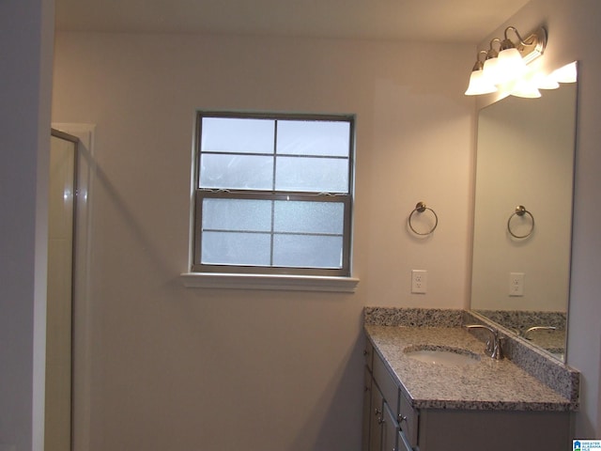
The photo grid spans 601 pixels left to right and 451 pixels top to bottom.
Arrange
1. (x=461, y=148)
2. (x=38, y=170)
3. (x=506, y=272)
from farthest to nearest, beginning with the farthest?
(x=461, y=148) > (x=506, y=272) > (x=38, y=170)

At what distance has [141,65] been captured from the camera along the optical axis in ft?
7.93

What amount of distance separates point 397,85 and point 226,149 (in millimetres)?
956

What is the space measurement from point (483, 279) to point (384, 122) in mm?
923

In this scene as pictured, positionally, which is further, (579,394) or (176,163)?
(176,163)

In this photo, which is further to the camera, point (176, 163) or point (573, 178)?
point (176, 163)

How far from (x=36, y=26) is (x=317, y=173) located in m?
1.46

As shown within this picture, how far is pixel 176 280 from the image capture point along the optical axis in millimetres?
2447

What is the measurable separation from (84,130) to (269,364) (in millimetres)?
1546

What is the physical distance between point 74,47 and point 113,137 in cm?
50

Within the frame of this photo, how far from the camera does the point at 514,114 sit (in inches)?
79.0

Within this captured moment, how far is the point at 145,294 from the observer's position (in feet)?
8.05

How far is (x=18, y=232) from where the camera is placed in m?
1.42

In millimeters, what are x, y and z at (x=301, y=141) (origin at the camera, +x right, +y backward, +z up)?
(8, -2525, 452)

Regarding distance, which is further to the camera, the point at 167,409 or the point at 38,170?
the point at 167,409

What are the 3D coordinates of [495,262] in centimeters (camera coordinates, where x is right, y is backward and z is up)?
(89, -214, -17)

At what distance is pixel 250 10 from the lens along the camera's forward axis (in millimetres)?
2111

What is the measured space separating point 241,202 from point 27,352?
1.31m

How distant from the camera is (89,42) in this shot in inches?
94.9

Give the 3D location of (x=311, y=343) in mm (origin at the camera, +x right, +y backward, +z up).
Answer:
(57, -2463, -619)

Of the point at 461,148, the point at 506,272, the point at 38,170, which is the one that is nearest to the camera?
the point at 38,170

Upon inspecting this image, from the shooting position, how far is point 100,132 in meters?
2.42

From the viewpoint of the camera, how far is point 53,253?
7.65ft
